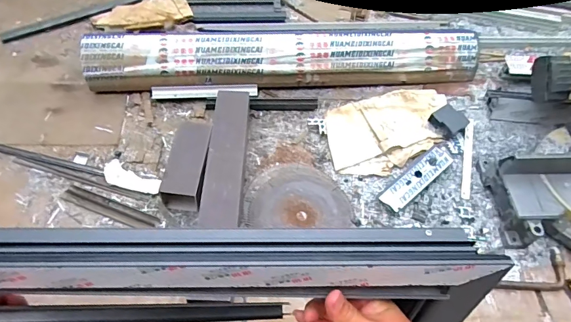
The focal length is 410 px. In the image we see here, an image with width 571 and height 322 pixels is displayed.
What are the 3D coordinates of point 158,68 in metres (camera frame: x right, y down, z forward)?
(-0.325, -0.236, 1.046)

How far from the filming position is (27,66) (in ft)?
3.634

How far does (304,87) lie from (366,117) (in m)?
0.192

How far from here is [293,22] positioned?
128.3 cm

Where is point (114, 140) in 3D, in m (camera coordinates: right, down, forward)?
(-0.423, -0.051, 1.011)

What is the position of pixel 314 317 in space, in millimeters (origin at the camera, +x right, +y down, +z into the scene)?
(31, 168, 441)

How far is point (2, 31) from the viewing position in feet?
3.807

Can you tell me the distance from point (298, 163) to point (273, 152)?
7.2 centimetres

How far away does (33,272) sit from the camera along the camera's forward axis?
389mm

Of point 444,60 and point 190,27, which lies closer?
point 444,60

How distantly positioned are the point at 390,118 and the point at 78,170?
78.6 centimetres

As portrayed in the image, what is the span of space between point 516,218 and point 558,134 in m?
0.294

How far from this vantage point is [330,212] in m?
0.934

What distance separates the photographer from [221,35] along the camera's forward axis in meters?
1.077

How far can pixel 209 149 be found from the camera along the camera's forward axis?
0.926 meters

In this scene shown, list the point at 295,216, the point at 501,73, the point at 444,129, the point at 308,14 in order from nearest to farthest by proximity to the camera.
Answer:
the point at 295,216
the point at 444,129
the point at 501,73
the point at 308,14

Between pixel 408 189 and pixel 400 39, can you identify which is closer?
pixel 408 189

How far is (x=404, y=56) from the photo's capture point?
110.2 cm

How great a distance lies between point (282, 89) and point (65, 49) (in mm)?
628

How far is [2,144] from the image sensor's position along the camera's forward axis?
974 mm

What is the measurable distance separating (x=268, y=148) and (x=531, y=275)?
652 mm

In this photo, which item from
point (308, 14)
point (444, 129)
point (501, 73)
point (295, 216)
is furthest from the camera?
point (308, 14)

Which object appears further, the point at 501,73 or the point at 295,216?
the point at 501,73
